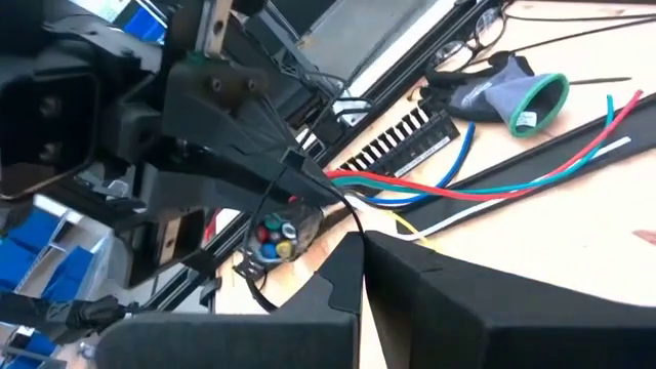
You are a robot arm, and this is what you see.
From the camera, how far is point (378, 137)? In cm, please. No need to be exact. Looks like 51 cm.
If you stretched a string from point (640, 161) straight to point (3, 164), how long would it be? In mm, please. ~417 mm
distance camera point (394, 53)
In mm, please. I'd say 690 mm.
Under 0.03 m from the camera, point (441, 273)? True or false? False.
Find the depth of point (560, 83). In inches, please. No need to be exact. Depth: 13 in.
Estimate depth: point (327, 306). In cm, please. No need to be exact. Looks like 6 cm.
